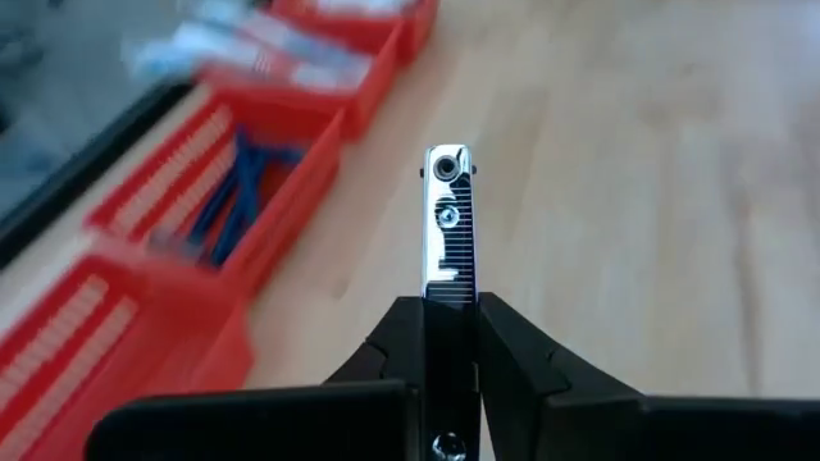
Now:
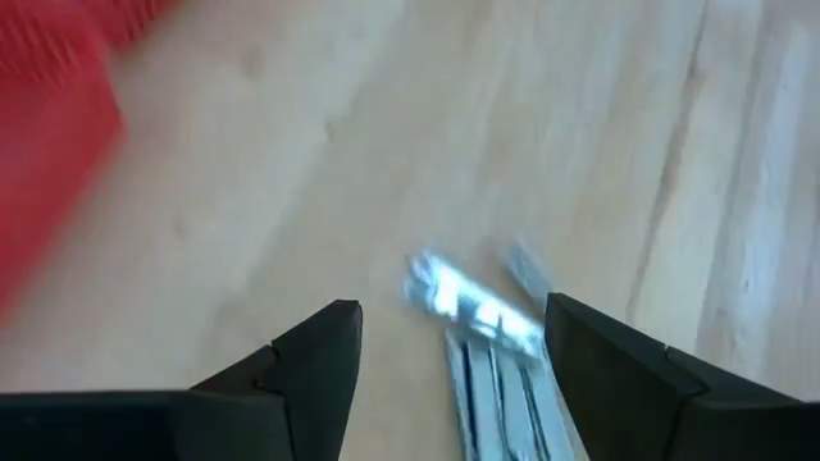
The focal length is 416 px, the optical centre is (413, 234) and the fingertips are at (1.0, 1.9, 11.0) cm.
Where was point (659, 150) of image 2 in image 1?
[727, 276]
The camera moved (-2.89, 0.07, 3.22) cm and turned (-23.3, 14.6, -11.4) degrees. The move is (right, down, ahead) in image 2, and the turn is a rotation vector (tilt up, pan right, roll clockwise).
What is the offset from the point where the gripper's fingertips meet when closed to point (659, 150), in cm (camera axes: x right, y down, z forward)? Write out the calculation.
Match in image 1: (727, 276)
Lens distortion: small
Without the rotation = (727, 276) rotated by (23.3, -14.6, 11.4) degrees = (591, 155)
Parallax in x = 591 - 659 = -68 px
Pixels from centre = 591 - 413 = 178 px
Depth = (focal length * move right - pixels from centre * move ahead) / parallax = (416 * (-2.89) - 178 * 3.22) / (-68) = (-1202.24 - 573.16) / (-68) = -1775.4 / (-68) = 26.1 cm
Right of the camera = (x - centre x) * depth / focal length = (659 - 413) * 26.1 / 416 = 15.4 cm
Down from the camera = (y - centre y) * depth / focal length = (150 - 234) * 26.1 / 416 = -5.3 cm
From the fingertips = (right, down, depth) - fingertips = (15.4, -5.3, 26.1) - (1.0, 1.9, 11.0) = (14.4, -7.2, 15.1) cm
Between the fingers? no
